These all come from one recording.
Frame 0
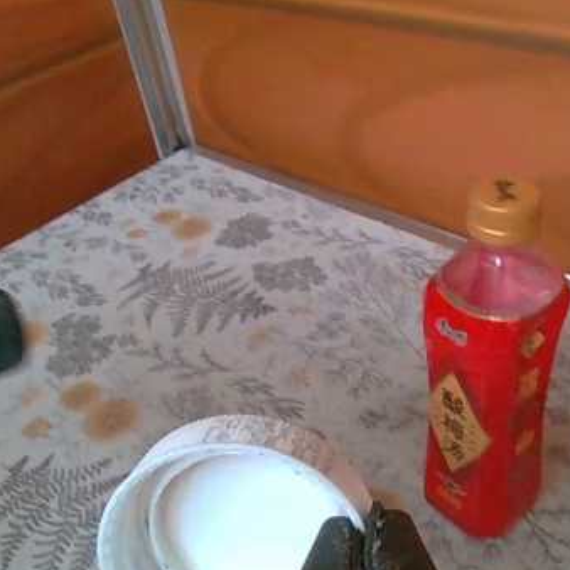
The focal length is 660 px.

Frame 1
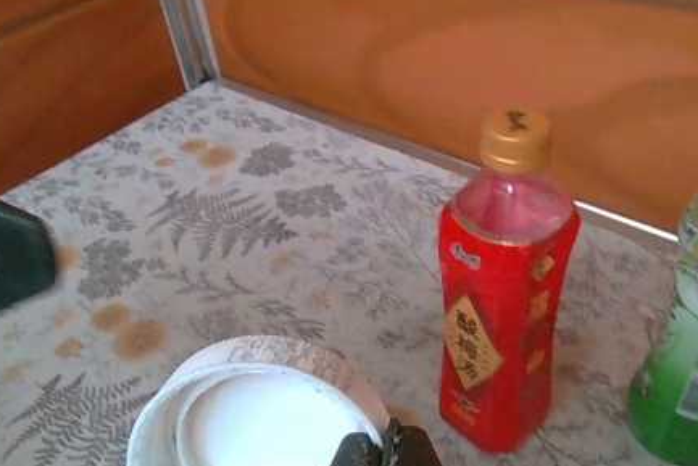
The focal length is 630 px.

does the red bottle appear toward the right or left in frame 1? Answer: right
